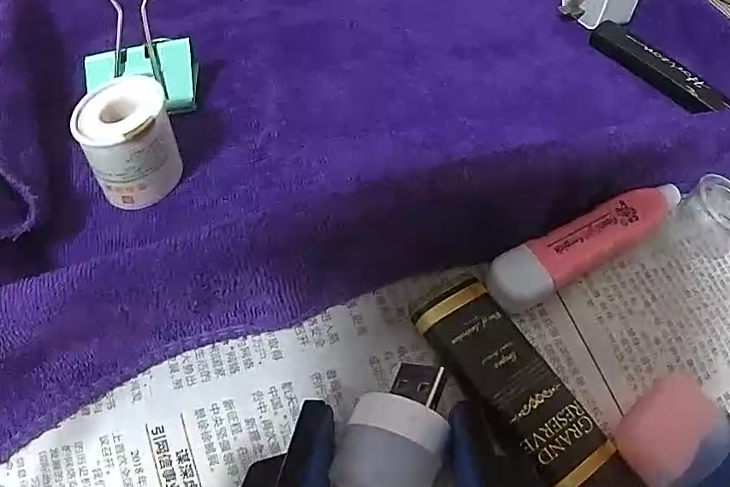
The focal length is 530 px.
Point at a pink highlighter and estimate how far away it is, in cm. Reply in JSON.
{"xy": [584, 246], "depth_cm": 14.8}
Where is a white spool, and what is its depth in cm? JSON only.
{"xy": [127, 145], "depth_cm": 12.7}
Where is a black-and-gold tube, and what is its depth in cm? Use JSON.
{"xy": [526, 389], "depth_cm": 12.7}
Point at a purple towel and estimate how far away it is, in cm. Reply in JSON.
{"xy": [397, 99], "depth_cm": 18.2}
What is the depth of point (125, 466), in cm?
11.6
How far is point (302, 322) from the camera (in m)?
0.140
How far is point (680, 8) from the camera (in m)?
0.219
